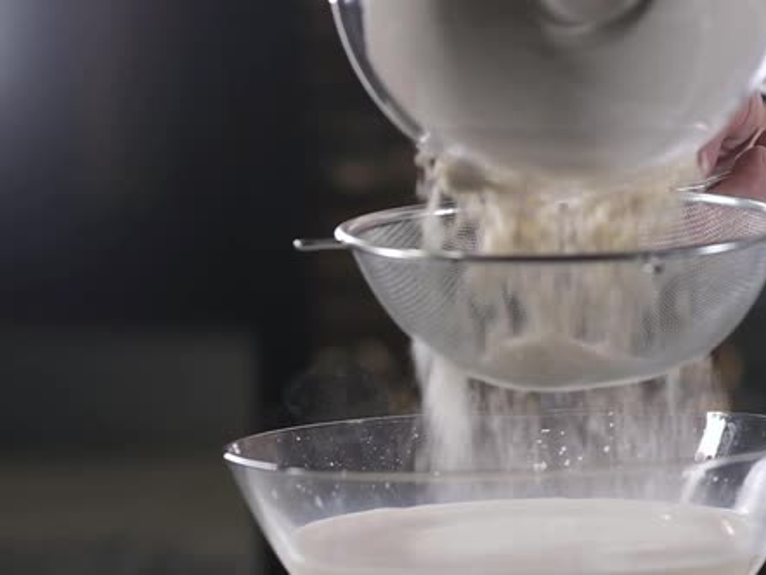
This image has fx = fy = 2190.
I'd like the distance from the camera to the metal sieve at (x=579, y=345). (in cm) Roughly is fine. 95 centimeters
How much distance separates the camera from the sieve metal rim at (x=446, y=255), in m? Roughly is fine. 0.89 meters
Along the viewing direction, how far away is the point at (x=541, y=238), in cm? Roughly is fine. 95 centimeters
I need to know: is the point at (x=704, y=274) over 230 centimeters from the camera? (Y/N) N
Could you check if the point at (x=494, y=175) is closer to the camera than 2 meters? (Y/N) Y
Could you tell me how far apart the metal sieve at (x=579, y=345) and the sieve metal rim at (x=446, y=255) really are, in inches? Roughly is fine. 3 inches
